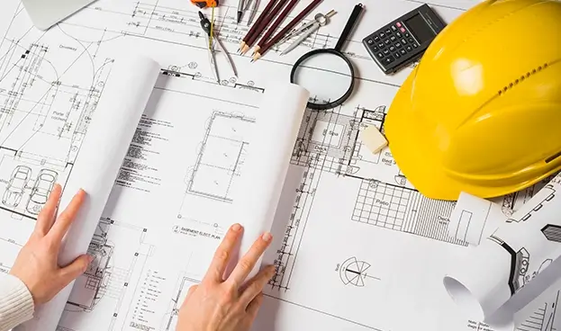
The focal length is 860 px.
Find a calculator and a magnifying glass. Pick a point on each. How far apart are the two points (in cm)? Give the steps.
Calculator: pixel (403, 39), depth ≈ 125.2 cm
Magnifying glass: pixel (328, 71), depth ≈ 127.4 cm
Offset in the image plane ≈ 11.8 cm
Depth offset = 127.4 − 125.2 = 2.2 cm
Straight-line distance = √(offset in the image plane² + depth offset²) = √(11.8² + 2.2²) = 12.0 cm
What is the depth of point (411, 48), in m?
1.244
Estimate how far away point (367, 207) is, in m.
1.197
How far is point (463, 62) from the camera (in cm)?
106.2
